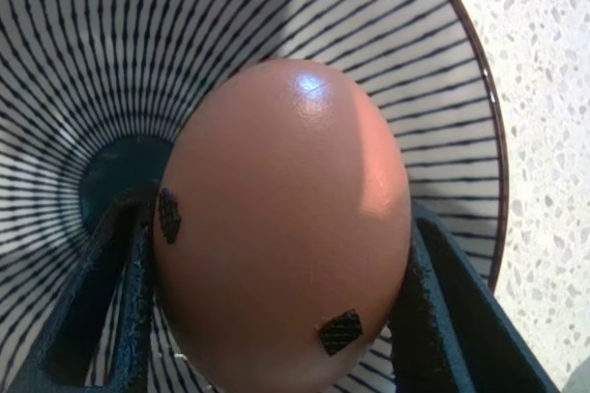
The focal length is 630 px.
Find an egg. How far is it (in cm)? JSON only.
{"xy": [283, 196], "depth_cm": 8.9}
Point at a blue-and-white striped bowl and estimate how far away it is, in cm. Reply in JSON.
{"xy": [65, 7], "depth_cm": 11.3}
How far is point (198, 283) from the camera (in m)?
0.10
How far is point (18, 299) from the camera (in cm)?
11.9
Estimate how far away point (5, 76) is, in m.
0.11
